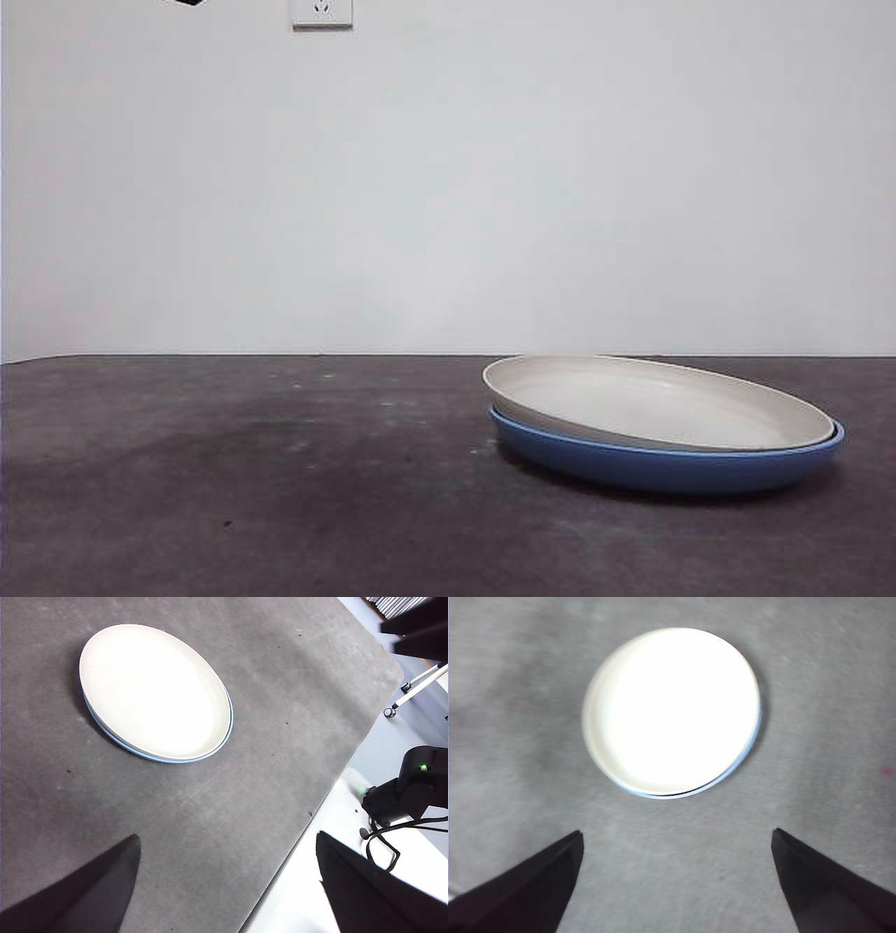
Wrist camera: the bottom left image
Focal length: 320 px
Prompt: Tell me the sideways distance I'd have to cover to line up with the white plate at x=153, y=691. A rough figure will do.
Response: 11 cm left.

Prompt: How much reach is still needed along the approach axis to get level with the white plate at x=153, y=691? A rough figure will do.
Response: Roughly 34 cm.

